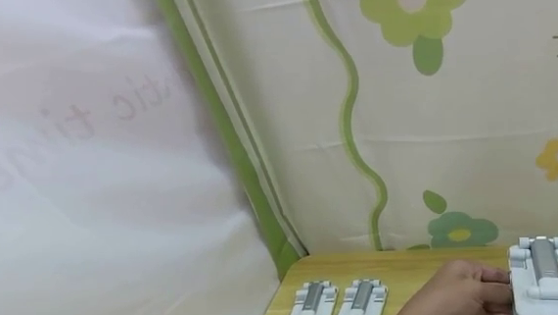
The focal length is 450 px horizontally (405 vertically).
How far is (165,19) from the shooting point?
0.624 m

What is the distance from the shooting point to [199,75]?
665 mm

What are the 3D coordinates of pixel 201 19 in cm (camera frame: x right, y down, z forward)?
(-9.3, -19.6, 67.6)

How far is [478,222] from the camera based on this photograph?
0.682m

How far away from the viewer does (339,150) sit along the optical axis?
0.703 m

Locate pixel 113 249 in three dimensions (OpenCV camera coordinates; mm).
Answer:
(-160, 105, 511)

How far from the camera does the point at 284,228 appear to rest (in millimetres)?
836

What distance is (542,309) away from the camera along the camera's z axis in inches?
12.82

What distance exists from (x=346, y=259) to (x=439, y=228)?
180mm

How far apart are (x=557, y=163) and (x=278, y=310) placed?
0.494 meters

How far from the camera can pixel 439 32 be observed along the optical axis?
537mm

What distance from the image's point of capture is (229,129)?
2.342 ft

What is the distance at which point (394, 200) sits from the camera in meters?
0.716

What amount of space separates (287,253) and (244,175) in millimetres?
197

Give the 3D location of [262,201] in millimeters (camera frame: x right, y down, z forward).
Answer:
(-26, 81, 780)
